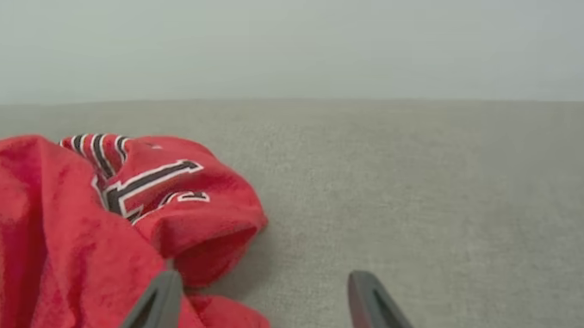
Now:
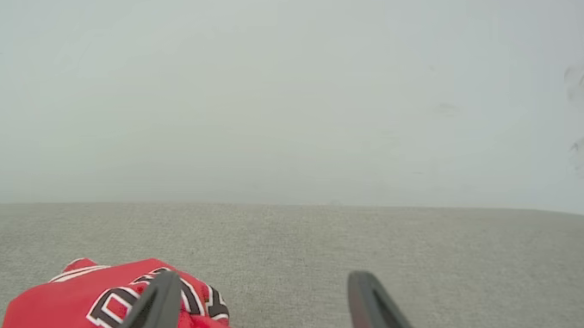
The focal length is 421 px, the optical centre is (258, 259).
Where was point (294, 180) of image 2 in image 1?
[371, 75]
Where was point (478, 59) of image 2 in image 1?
out of view
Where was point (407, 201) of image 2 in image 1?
[502, 100]
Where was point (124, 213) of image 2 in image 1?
[189, 107]
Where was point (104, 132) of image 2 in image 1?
[163, 21]
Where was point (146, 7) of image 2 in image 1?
out of view
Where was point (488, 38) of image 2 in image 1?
out of view
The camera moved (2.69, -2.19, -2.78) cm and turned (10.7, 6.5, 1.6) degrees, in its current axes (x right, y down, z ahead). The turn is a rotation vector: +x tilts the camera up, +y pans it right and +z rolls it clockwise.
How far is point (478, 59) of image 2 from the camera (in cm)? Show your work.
Same point in image 1: out of view, so can't triangulate
Estimated depth ≈ 53.2 cm
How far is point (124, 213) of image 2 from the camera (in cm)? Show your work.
Same point in image 1: (189, 107)
Lens distortion: small
Corrected for the turn = (189, 107) rotated by (-10.7, -6.5, -1.6) degrees = (140, 191)
Shift in y = 191 - 213 = -22 px
Pixels from centre = 191 - 259 = -68 px
Depth = (focal length · move down - pixels from centre · move ahead) / shift = (421 · (-2.19) - (-68) · (-2.78)) / (-22) = (-921.99 - 189.04) / (-22) = -1111.03 / (-22) = 50.5 cm
